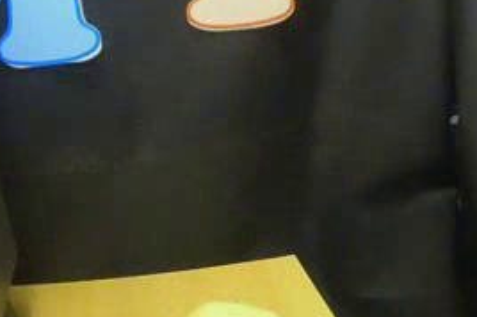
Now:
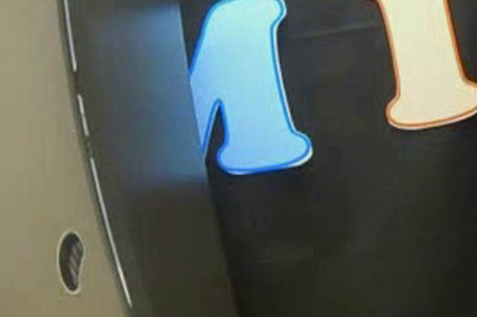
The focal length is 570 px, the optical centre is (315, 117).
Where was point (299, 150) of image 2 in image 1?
[88, 45]
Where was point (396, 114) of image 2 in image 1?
[196, 13]
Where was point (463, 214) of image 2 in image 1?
[259, 130]
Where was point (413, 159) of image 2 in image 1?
[212, 65]
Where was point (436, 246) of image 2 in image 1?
[229, 163]
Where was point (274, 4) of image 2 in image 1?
out of view
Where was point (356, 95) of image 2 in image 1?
out of view
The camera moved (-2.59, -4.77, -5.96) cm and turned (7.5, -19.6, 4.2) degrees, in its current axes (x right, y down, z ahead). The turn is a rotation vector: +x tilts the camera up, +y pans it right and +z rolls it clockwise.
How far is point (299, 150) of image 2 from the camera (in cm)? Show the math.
Match in image 1: (88, 45)
Lens distortion: too large to triangulate
Depth ~ 85.2 cm
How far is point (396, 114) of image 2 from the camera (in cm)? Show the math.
Match in image 1: (196, 13)
Lens distortion: too large to triangulate
Depth ~ 87.9 cm
